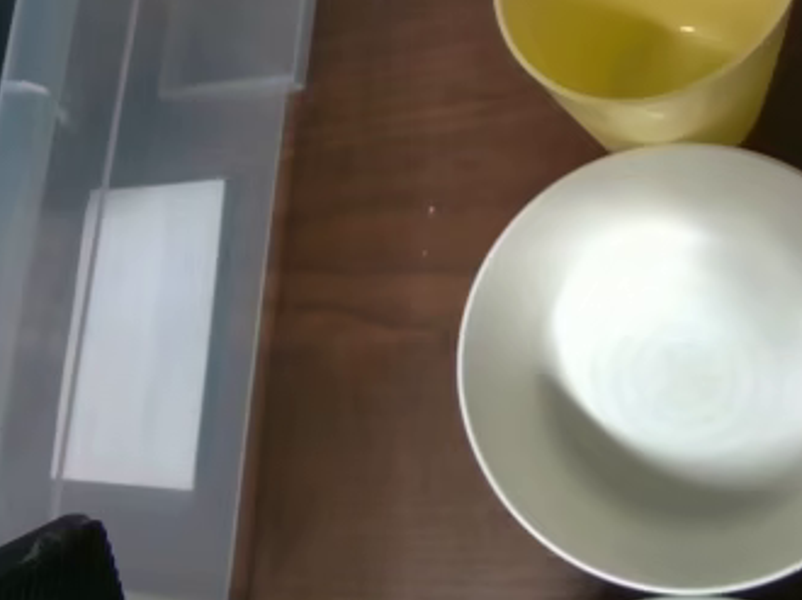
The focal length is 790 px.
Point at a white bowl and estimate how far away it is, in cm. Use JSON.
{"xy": [691, 351], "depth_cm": 24.9}
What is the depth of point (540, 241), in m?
0.237
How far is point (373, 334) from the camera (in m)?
0.291
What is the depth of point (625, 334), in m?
0.256
